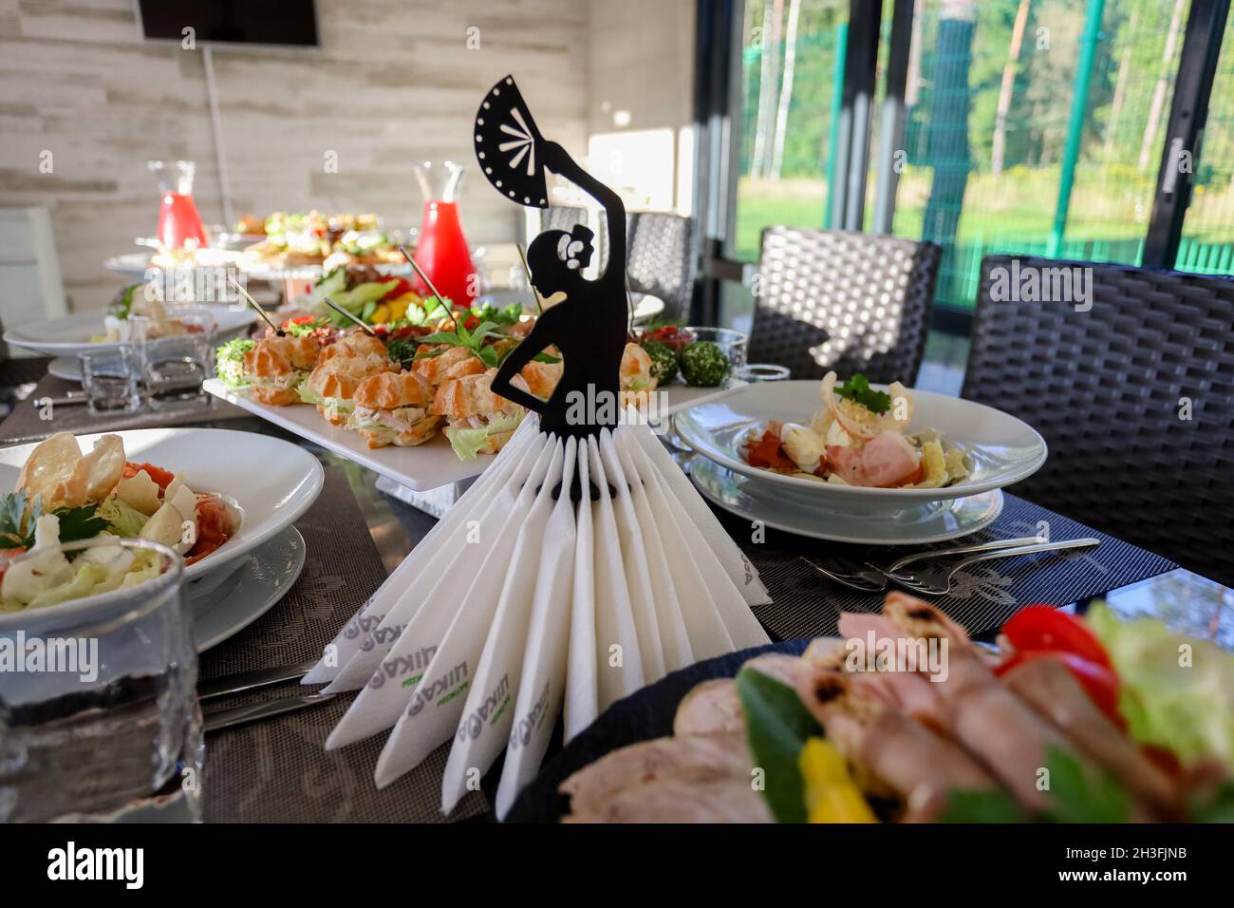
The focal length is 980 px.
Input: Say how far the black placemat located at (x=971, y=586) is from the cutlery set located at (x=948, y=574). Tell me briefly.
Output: I'd say 15mm.
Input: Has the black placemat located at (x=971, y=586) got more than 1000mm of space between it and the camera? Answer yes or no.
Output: no
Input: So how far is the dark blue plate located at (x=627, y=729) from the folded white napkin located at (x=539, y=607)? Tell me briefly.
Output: About 67mm.
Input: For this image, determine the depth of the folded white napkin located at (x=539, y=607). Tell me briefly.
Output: The folded white napkin located at (x=539, y=607) sits about 407mm away.
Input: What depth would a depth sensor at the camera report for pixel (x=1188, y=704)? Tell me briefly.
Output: Its depth is about 285mm.
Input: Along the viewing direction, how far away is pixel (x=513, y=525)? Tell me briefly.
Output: It's about 420mm away.
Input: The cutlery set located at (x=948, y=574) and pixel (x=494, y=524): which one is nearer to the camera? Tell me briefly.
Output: I'd say pixel (x=494, y=524).
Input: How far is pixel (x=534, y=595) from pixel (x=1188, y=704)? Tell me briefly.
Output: 240mm
